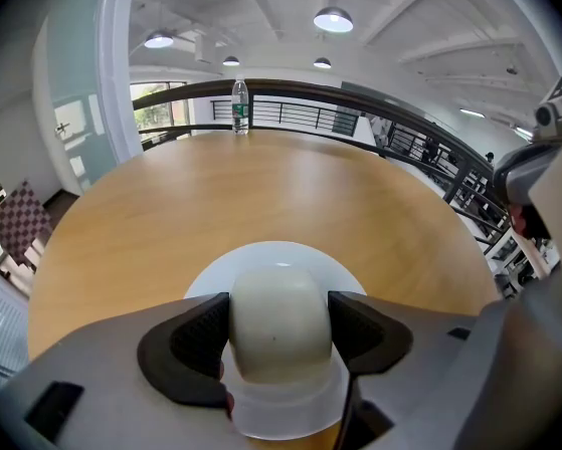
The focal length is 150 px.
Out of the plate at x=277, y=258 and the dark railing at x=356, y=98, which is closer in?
plate
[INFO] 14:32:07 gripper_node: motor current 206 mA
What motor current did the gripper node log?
The gripper node logged a motor current of 206 mA.
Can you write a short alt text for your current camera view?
A gripper holds a pale, rounded block above a white plate on a wooden table.
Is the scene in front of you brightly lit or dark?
It is brightly lit.
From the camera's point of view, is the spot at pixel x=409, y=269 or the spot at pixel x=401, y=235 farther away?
spot at pixel x=401, y=235
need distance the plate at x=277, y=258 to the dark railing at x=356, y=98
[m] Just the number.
0.762
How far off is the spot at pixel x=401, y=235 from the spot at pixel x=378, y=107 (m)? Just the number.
0.670
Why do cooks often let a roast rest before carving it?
Resting helps the meat hold on to its juices when it is cut.
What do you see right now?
I see my gripper holding a whitish object over a white plate on a wooden table, with a bottle at the far edge and a dark railing behind it.
